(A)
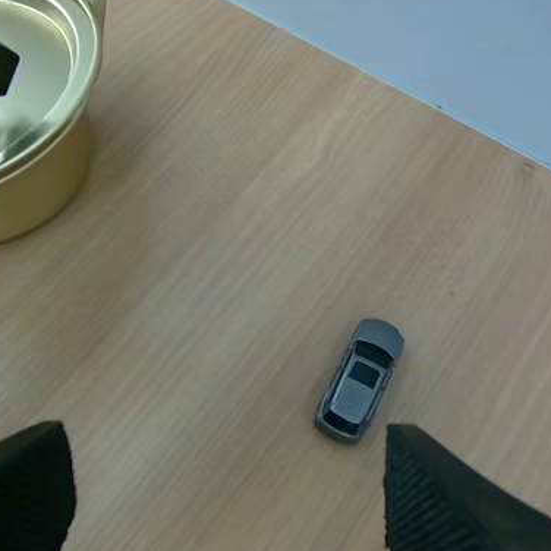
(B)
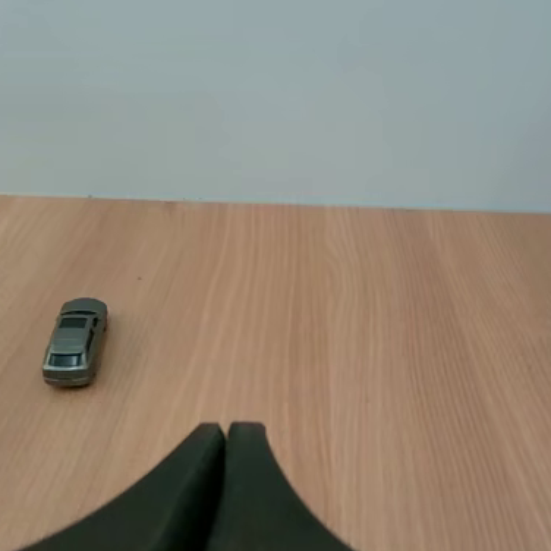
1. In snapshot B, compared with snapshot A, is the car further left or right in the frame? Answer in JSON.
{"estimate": "left"}
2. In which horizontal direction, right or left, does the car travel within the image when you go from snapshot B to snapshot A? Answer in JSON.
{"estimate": "right"}
